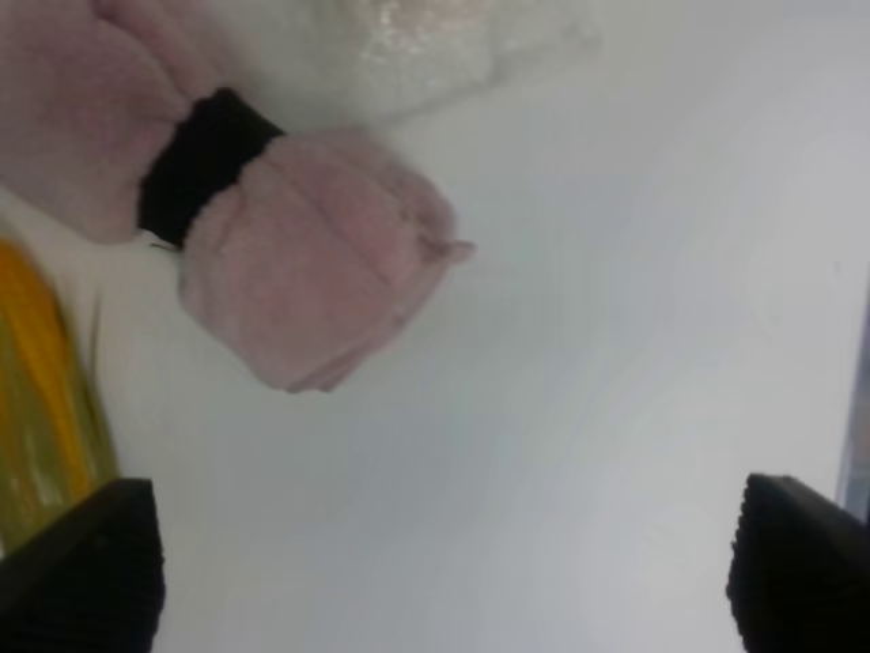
The pink towel roll is located 16.0 centimetres from the end effector's fingertips.
